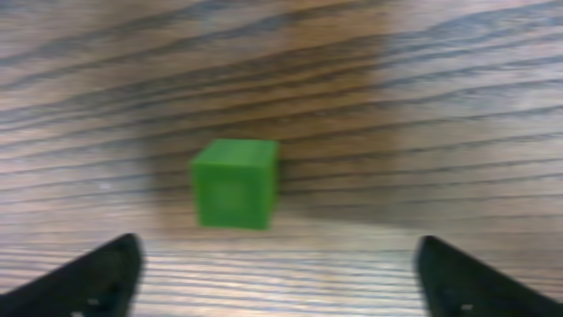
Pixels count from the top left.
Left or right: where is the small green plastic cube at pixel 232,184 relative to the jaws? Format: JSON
{"answer": "left"}

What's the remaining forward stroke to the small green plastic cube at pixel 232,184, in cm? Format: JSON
{"answer_cm": 1.0}

